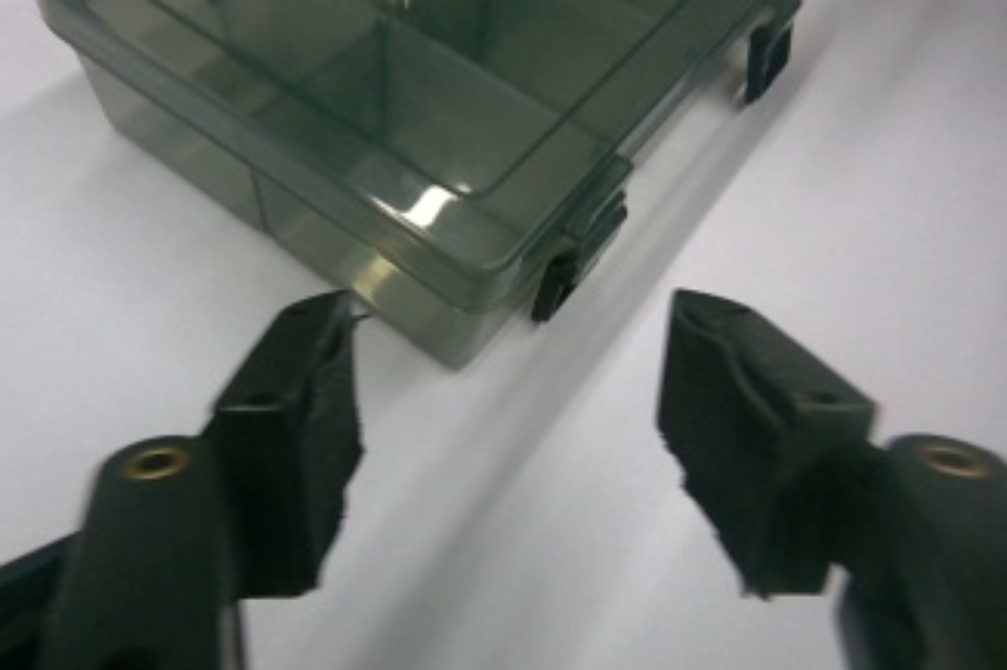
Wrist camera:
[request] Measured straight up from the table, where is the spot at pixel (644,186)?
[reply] approximately 0.0 cm
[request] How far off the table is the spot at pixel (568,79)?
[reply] approximately 1.8 cm
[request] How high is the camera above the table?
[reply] approximately 14.5 cm
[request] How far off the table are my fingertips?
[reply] approximately 5.4 cm
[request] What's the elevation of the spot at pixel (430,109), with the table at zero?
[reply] approximately 2.5 cm
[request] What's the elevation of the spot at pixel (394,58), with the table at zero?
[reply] approximately 3.5 cm
